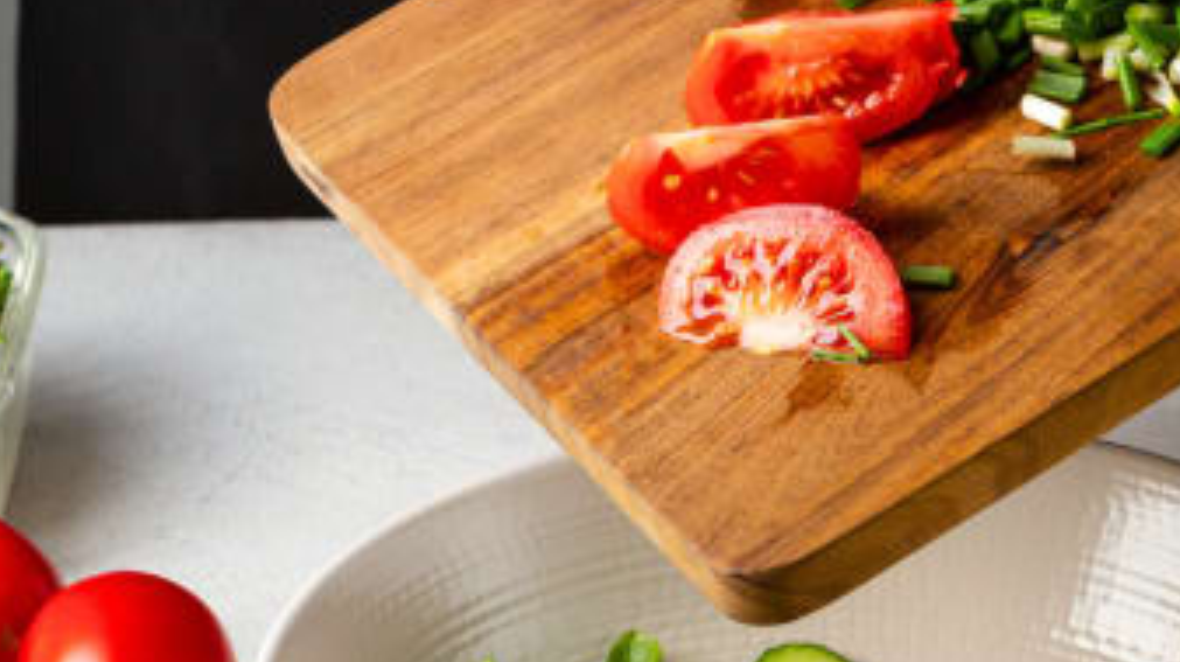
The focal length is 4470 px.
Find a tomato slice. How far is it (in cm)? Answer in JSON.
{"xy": [828, 68], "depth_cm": 99.8}
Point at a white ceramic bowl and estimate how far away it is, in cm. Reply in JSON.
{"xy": [933, 656], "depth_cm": 104.6}
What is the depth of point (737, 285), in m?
0.953
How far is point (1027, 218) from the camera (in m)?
0.968
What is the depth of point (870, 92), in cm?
100.0
